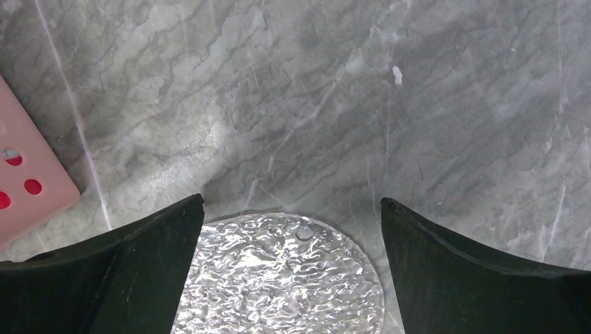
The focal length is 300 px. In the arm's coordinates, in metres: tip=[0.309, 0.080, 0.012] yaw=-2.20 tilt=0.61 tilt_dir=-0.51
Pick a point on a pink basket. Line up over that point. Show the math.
Pink basket: at (40, 193)
Spot straight below the gripper: (290, 199)
Offset right in the picture: about -0.110 m
Offset up in the picture: about 0.010 m
Picture right, in the arm's axes = (cos(yaw), sin(yaw)) = (cos(-2.20), sin(-2.20)) = (-0.589, -0.808)
Picture up, in the arm's axes = (-sin(yaw), cos(yaw)) = (0.808, -0.589)
Move = offset right * picture right + offset up * picture up = -0.110 * (-0.589, -0.808) + 0.010 * (0.808, -0.589) = (0.073, 0.083) m
Goal = tip + move = (0.309, 0.080) + (0.073, 0.083) = (0.382, 0.163) m
Distance to move = sqrt(0.073^2 + 0.083^2) = 0.111 m
Lined up to begin with (within 0.02 m)? 0.111 >= 0.02, so no
